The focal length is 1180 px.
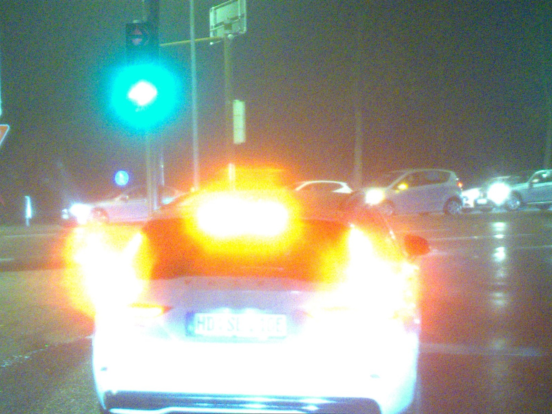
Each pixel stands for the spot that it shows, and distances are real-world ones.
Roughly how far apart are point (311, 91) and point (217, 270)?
46696mm

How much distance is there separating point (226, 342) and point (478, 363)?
444 cm

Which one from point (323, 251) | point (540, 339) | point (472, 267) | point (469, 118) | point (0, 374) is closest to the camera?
point (323, 251)

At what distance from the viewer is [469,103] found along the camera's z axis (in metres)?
64.3

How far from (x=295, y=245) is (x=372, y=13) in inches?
1869

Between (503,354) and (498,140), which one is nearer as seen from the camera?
(503,354)

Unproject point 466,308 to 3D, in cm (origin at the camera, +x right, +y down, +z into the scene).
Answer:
(218, 115, 1357)

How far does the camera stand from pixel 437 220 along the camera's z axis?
3384cm

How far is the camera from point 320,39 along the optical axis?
5110 cm

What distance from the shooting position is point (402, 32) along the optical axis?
53.2 meters

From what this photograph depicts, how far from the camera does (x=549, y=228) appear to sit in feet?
96.2

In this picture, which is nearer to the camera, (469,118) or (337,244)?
(337,244)

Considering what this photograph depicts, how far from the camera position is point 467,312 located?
43.5 ft

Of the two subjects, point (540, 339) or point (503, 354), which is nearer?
point (503, 354)

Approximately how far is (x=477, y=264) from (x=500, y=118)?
47.1 metres

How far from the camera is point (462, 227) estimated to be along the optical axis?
98.7 feet

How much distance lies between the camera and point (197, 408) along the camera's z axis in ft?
19.5

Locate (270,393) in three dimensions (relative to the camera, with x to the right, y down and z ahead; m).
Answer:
(-0.03, 0.93, 5.91)

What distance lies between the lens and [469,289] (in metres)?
15.6

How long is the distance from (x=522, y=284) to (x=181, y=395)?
35.9 ft

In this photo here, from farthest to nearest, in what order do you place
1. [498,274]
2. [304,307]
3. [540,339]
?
[498,274], [540,339], [304,307]

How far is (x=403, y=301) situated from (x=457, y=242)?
1893 cm

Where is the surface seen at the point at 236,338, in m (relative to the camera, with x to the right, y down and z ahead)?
(-0.20, 0.66, 5.97)
